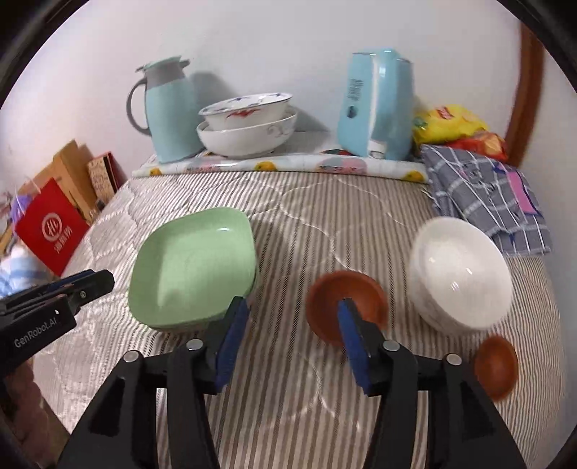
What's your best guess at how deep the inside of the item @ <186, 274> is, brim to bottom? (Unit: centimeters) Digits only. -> 3.3
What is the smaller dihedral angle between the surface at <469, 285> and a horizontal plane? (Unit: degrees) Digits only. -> 38
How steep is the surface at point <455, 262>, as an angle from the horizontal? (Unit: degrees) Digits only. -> 38
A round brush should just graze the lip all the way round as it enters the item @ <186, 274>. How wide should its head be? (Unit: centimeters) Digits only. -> 14.2
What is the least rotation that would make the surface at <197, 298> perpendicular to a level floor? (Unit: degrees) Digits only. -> 89
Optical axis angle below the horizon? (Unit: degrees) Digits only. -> 48
